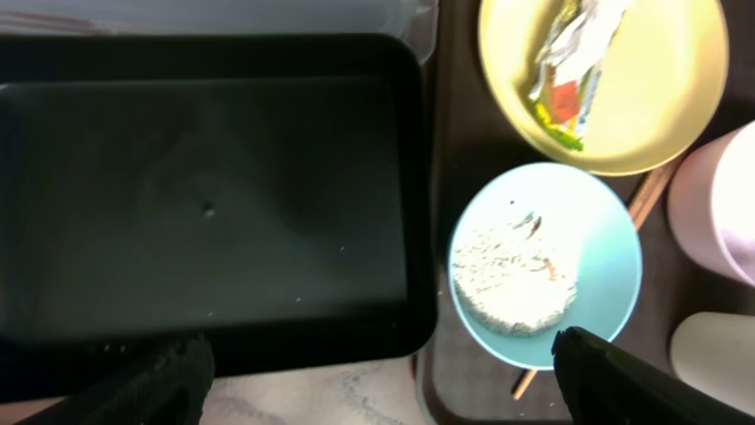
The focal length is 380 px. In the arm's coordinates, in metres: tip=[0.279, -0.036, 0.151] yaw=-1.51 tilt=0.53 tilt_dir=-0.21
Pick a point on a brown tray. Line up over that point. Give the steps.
Brown tray: pixel (465, 381)
Going straight down, the gripper lands at: (342, 277)
Gap right in the image ~ 0.085 m
Gap up in the image ~ -0.072 m
Image right, in the arm's axes = (cos(yaw), sin(yaw)) = (cos(-1.51), sin(-1.51)) = (0.061, -0.998)
Image up, in the arm's axes = (-sin(yaw), cos(yaw)) = (0.998, 0.061)
Move = gap right * image right + gap up * image up = 0.085 * (0.061, -0.998) + (-0.072) * (0.998, 0.061) = (-0.067, -0.089) m
New position = tip + move = (0.279, -0.036) + (-0.067, -0.089) = (0.212, -0.125) m
Distance to move = sqrt((-0.067)**2 + (-0.089)**2) = 0.111 m
Lined up before moving (within 0.02 m)? 0.111 >= 0.02, so no
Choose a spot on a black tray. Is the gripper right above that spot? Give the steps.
Black tray: pixel (216, 157)
Going straight down, the gripper lands at: (342, 277)
Gap right in the image ~ -0.082 m
Gap up in the image ~ 0.076 m
Image right, in the arm's axes = (cos(yaw), sin(yaw)) = (cos(-1.51), sin(-1.51)) = (0.061, -0.998)
Image up, in the arm's axes = (-sin(yaw), cos(yaw)) = (0.998, 0.061)
Move = gap right * image right + gap up * image up = -0.082 * (0.061, -0.998) + 0.076 * (0.998, 0.061) = (0.071, 0.086) m
New position = tip + move = (0.279, -0.036) + (0.071, 0.086) = (0.350, 0.050) m
Distance to move = sqrt(0.071**2 + 0.086**2) = 0.112 m
Lined up (within 0.02 m)? 0.112 >= 0.02, so no
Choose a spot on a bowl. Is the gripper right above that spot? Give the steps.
Bowl: pixel (557, 190)
Going straight down, the gripper lands at: (342, 277)
Gap right in the image ~ 0.144 m
Gap up in the image ~ 0.059 m
Image right, in the arm's axes = (cos(yaw), sin(yaw)) = (cos(-1.51), sin(-1.51)) = (0.061, -0.998)
Image up, in the arm's axes = (-sin(yaw), cos(yaw)) = (0.998, 0.061)
Move = gap right * image right + gap up * image up = 0.144 * (0.061, -0.998) + 0.059 * (0.998, 0.061) = (0.068, -0.140) m
New position = tip + move = (0.279, -0.036) + (0.068, -0.140) = (0.347, -0.176) m
Distance to move = sqrt(0.068**2 + (-0.140)**2) = 0.156 m
Lined up (within 0.02 m)? 0.156 >= 0.02, so no
